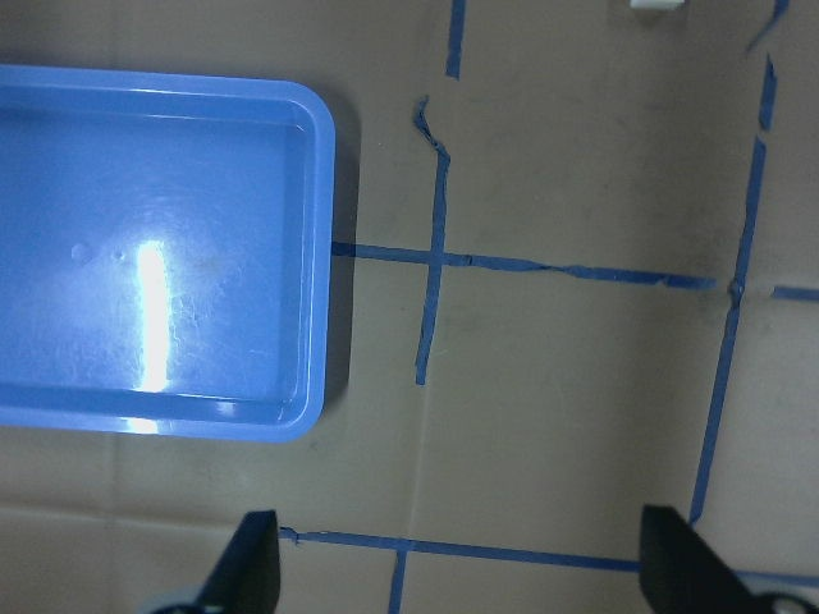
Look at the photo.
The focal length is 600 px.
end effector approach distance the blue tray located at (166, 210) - 12.3 inches.
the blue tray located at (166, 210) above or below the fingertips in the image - Above.
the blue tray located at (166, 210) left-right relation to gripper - Left.
